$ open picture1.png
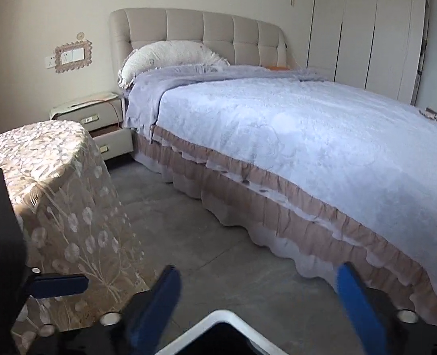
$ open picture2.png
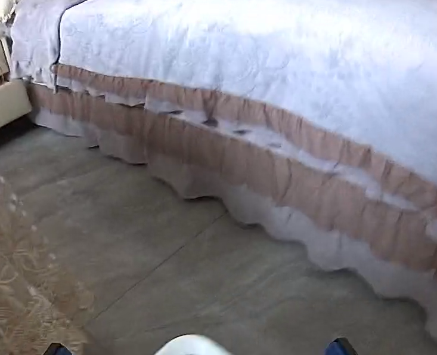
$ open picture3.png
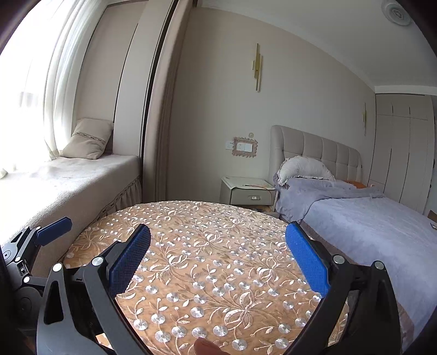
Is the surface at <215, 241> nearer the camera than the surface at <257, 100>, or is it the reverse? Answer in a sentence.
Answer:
The nearer to the camera, of the surface at <215, 241> and the surface at <257, 100>, is the surface at <215, 241>.
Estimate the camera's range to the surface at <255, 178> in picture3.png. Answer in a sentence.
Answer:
The camera depth at the surface at <255, 178> in picture3.png is 71.0 in.
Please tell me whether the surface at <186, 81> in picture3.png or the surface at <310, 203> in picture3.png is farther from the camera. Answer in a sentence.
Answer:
Of the surface at <186, 81> in picture3.png and the surface at <310, 203> in picture3.png, the one with the larger depth is the surface at <186, 81> in picture3.png.
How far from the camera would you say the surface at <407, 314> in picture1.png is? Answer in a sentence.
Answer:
From the lens, the surface at <407, 314> in picture1.png is about 2.2 in away.
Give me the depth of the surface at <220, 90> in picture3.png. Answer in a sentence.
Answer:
Relative to the camera, the surface at <220, 90> in picture3.png sits at a depth of 59.7 in.
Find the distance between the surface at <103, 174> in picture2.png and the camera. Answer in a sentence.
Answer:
From where the picture was taken, the surface at <103, 174> in picture2.png is about 41.6 in away.
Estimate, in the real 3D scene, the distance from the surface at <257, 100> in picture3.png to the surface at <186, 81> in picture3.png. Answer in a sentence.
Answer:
A straight line from the surface at <257, 100> in picture3.png to the surface at <186, 81> in picture3.png would be 30.1 in long.
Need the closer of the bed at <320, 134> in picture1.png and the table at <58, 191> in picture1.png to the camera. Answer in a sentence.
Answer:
Between the bed at <320, 134> in picture1.png and the table at <58, 191> in picture1.png, the one more in the foreground is the table.
